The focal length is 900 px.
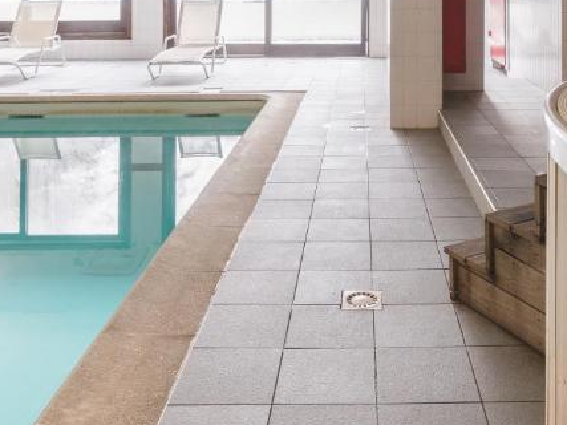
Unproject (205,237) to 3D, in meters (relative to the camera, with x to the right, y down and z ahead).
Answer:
(-0.31, 0.09, 3.76)

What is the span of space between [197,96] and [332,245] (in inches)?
177

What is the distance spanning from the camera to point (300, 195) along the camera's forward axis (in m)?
4.37

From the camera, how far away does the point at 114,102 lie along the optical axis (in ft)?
25.6

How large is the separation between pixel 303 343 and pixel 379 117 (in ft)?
13.9

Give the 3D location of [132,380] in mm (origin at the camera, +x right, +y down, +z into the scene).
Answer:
(-387, 432, 2465)

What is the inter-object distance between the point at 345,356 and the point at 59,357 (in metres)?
1.13

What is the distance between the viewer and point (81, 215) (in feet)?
16.3

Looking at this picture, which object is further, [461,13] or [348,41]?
[348,41]

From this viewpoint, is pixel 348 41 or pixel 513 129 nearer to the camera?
pixel 513 129

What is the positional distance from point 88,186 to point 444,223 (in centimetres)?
257

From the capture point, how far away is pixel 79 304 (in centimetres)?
372

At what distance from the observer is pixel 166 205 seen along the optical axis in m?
5.12

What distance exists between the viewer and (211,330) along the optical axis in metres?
2.77

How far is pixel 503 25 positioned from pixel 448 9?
7.32 feet

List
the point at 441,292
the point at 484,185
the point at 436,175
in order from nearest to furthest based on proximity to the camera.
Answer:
the point at 441,292 < the point at 484,185 < the point at 436,175

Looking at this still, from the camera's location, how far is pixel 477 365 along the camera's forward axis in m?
2.45

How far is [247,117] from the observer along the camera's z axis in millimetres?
7653

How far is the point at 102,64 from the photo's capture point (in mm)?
10885

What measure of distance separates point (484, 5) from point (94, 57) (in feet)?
19.1

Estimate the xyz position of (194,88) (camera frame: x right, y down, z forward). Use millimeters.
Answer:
(-813, -1153, 8347)

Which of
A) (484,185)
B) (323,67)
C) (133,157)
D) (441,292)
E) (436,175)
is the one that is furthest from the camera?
(323,67)
